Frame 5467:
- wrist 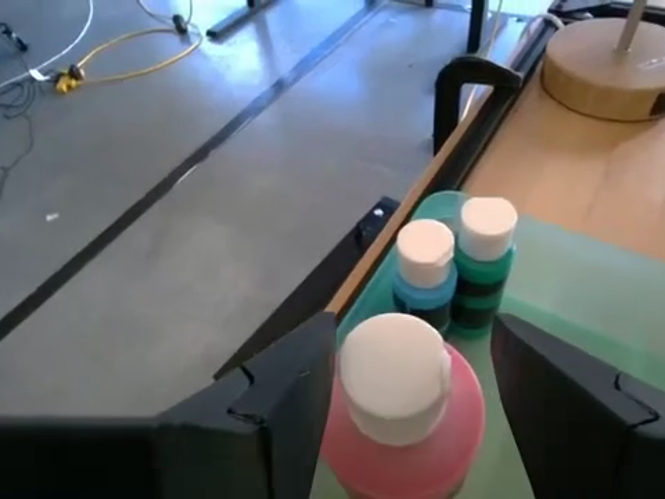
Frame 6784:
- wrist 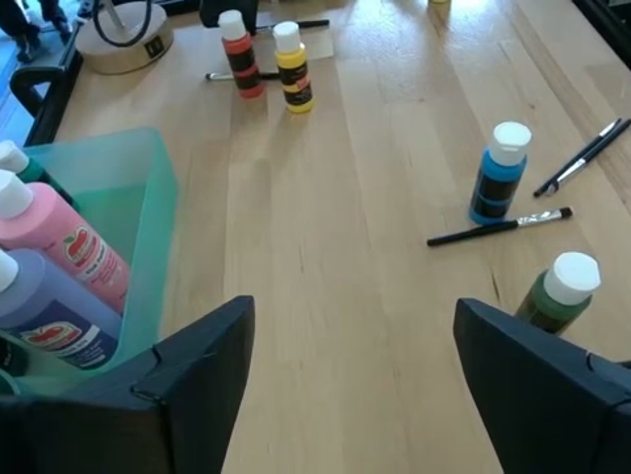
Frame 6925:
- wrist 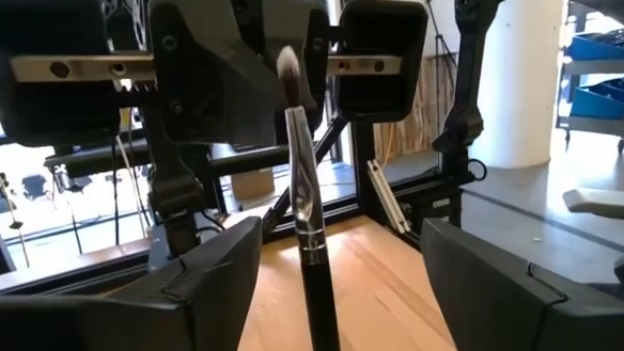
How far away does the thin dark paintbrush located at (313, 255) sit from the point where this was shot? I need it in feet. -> about 0.3 feet
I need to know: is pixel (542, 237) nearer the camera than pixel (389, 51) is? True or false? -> false
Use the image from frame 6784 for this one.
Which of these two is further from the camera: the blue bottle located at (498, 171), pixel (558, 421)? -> the blue bottle located at (498, 171)
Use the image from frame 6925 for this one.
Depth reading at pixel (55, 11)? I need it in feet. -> about 0.4 feet
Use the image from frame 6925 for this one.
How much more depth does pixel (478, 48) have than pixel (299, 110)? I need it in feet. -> about 1.9 feet
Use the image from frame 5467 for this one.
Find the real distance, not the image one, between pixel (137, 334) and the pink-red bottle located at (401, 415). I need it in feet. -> about 4.5 feet
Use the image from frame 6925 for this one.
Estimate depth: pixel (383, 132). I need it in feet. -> about 11.7 feet
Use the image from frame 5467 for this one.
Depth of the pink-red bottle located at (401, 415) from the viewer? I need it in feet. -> about 0.3 feet
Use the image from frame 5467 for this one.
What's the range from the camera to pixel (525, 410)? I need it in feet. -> about 0.3 feet
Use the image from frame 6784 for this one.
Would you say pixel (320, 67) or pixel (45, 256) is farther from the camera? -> pixel (320, 67)
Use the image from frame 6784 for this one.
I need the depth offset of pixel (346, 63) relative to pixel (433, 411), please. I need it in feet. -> about 0.8 feet
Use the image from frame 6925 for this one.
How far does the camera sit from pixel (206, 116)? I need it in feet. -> about 0.5 feet
